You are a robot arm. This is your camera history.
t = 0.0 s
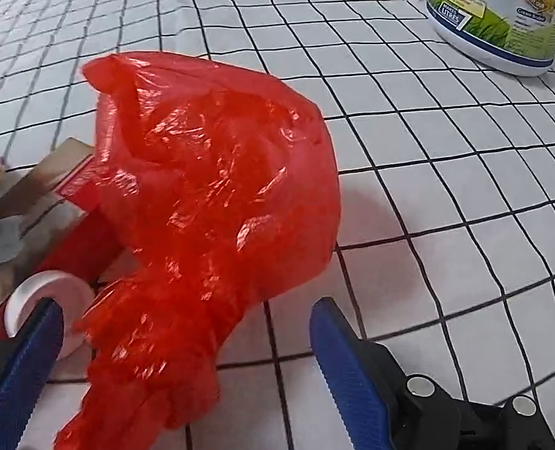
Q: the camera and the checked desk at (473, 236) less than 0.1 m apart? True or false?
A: false
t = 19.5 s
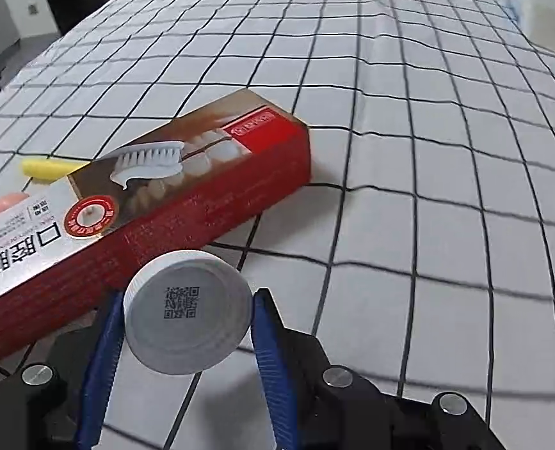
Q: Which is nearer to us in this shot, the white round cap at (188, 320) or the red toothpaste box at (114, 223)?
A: the white round cap
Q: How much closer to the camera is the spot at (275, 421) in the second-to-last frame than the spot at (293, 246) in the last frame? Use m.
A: 0.038 m
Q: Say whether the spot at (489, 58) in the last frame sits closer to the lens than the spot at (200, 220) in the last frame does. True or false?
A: false
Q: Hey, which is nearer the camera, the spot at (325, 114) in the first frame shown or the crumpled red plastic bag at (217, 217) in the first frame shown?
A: the crumpled red plastic bag at (217, 217) in the first frame shown
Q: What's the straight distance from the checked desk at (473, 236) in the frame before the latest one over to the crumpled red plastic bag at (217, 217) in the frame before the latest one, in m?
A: 0.146 m
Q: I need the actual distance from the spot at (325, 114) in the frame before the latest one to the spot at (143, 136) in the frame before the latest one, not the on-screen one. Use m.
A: 0.148 m
